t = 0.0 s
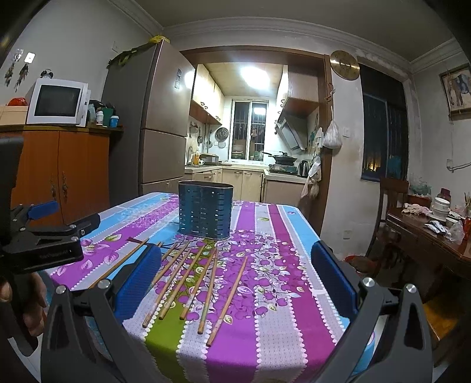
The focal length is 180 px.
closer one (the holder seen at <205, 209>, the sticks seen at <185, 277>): the sticks
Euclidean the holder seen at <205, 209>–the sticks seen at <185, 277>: 19.4 cm
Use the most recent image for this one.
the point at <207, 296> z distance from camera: 25.3 cm
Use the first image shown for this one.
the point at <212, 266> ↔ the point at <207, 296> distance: 9.6 cm
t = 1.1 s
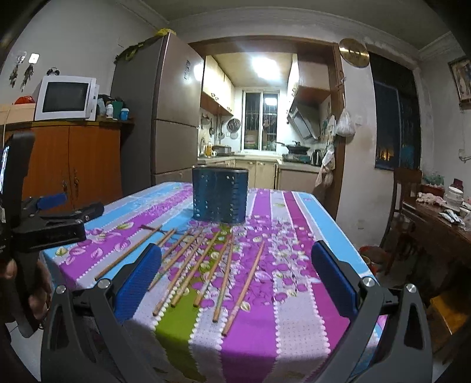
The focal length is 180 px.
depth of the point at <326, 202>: 170.8 cm
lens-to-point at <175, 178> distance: 125.8 cm
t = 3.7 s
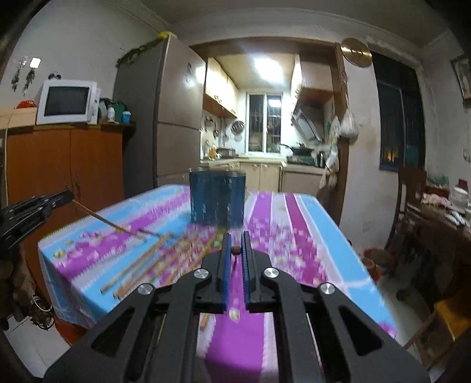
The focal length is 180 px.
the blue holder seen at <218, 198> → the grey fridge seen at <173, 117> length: 94.3 cm
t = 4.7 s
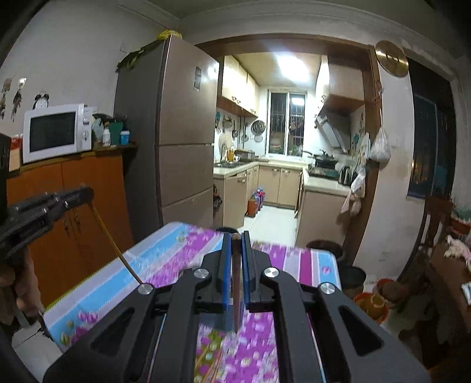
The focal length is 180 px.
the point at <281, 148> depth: 351.2 cm
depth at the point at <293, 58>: 178.7 cm
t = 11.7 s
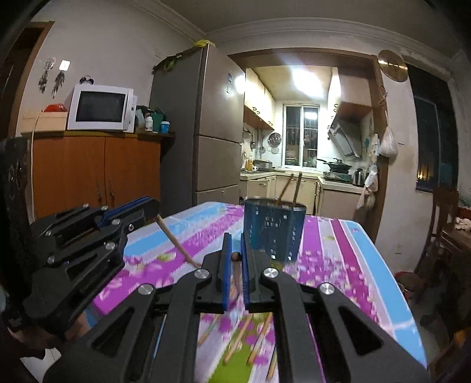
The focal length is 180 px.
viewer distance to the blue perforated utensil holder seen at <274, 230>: 40.0 cm
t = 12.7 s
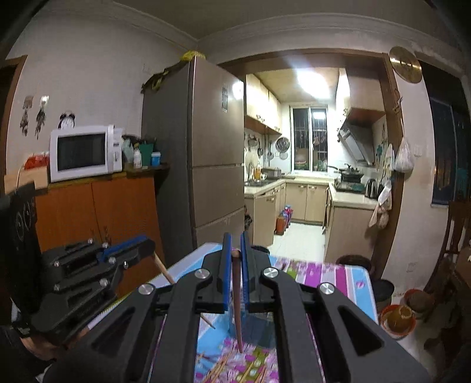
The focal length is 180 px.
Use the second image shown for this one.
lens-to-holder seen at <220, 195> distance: 44.7 cm
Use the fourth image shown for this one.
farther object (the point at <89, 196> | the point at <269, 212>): the point at <269, 212>
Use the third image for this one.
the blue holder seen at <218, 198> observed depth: 43.8 cm
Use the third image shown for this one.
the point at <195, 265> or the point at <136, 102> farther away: the point at <136, 102>
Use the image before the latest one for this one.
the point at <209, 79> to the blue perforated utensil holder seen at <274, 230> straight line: 106.2 cm
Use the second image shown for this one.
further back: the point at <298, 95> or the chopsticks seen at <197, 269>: the point at <298, 95>
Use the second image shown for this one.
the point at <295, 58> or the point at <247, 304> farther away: the point at <295, 58>
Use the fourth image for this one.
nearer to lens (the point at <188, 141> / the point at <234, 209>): the point at <188, 141>
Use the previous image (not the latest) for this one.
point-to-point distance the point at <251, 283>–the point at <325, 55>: 195.3 cm
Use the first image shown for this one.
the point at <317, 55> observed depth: 127.2 cm
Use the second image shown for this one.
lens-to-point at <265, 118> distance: 362.3 cm
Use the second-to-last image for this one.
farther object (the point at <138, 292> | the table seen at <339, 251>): the table seen at <339, 251>
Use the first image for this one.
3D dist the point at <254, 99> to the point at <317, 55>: 239.5 cm
